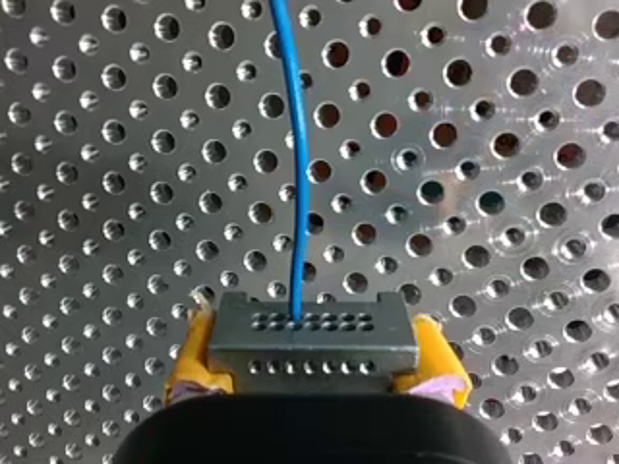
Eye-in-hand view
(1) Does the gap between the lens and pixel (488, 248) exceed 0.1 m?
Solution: Yes
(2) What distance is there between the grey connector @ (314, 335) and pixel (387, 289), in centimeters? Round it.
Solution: 11 cm
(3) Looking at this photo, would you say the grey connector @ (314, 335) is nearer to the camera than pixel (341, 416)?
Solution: No
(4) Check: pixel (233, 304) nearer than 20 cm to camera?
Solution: Yes
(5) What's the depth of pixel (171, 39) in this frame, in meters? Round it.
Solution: 0.21 m
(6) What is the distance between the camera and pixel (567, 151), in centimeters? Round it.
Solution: 19 cm
